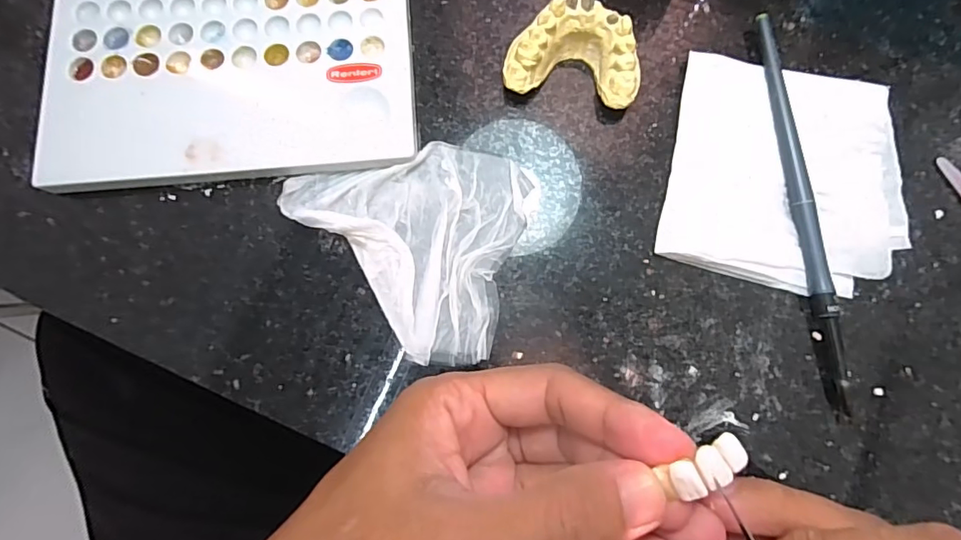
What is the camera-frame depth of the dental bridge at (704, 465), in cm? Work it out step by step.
Opposite edges: (664, 491), (745, 450)
Real span parallel to the image plane ≈ 2.3 cm
Span in the image = √((745 − 664)² + (491 − 450)²) = 91 px
Focal length ≈ 520 px
Depth = focal length × real span / span in the image = 520 × 2.3 / 91 = 13.1 cm
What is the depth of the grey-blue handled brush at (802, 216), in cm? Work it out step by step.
Opposite edges: (769, 17), (840, 414)
Real span parallel to the image plane ≈ 16.4 cm
Span in the image = √((840 − 769)² + (414 − 17)²) = 403 px
Depth = focal length × real span / span in the image = 520 × 16.4 / 403 = 21.2 cm
